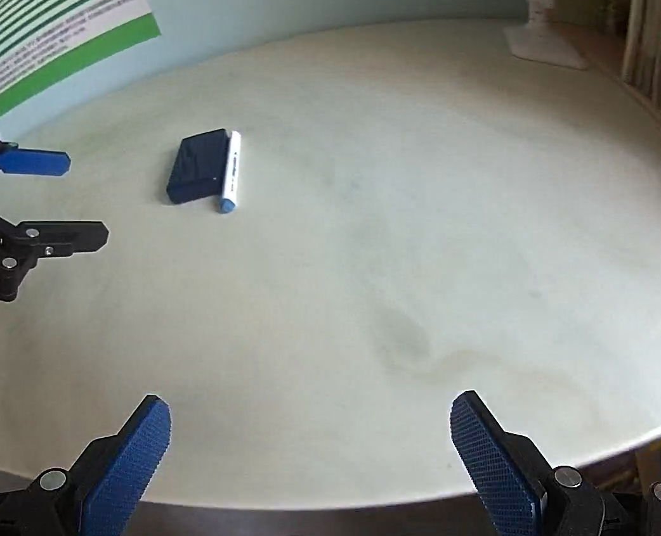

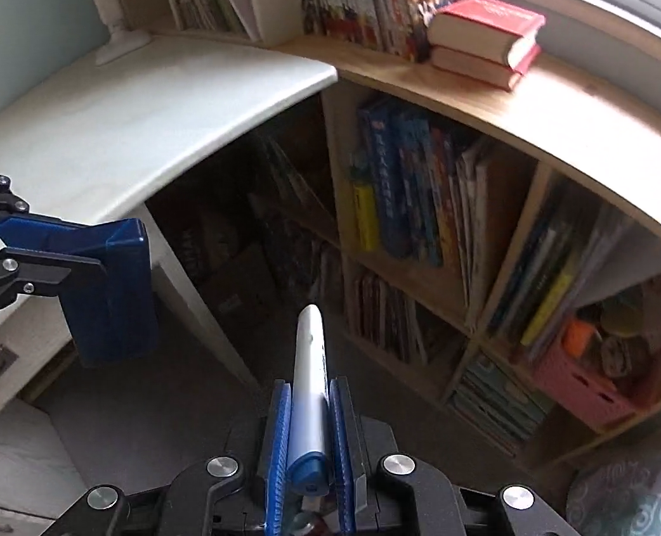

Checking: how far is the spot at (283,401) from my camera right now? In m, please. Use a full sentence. The distance between the camera and the spot at (283,401) comes out to 0.105 m.
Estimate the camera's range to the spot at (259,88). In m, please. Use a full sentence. The z-distance from the camera to the spot at (259,88) is 0.386 m.
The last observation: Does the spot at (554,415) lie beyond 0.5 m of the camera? yes
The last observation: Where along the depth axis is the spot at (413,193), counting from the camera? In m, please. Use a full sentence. By my estimate, the spot at (413,193) is 0.595 m from the camera.
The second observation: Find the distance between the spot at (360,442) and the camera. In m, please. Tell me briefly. The depth of the spot at (360,442) is 0.085 m.
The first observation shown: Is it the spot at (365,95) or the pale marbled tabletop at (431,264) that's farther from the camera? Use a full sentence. Comparing the pale marbled tabletop at (431,264) and the spot at (365,95), the more distant object is the spot at (365,95).
